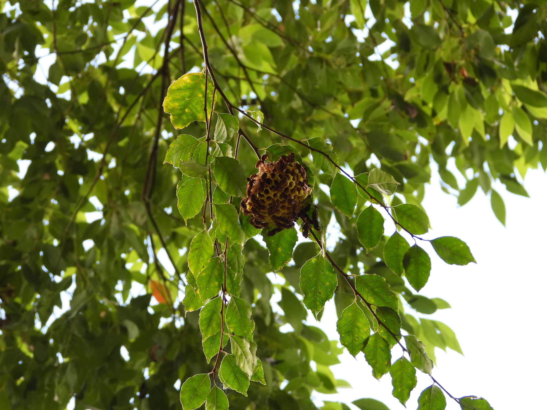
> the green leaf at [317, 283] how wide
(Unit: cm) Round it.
Probably around 4 cm.
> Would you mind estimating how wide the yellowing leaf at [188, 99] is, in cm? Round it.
The yellowing leaf at [188, 99]: about 5 cm.
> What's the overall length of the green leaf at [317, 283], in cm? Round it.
I'd say 6 cm.
